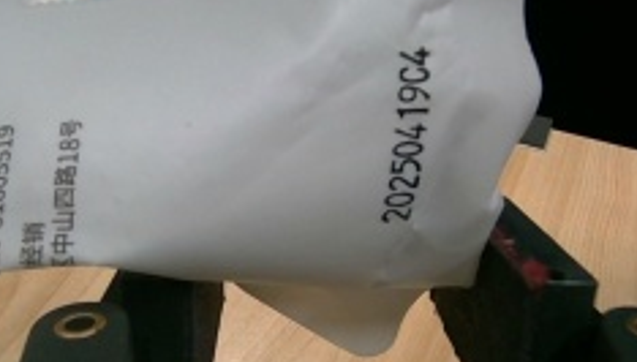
| direct distance the spot at (88,102)–the spot at (197,186) (inches) | 0.6 |
| the spot at (4,240) observed depth (inches) | 2.3 |
| the spot at (475,172) depth estimate (inches) | 2.6 |
| the spot at (480,107) z-depth (inches) | 2.5 |
| the spot at (314,265) z distance from camera (inches) | 2.6 |
| distance camera to the spot at (88,102) (inches) | 2.4 |
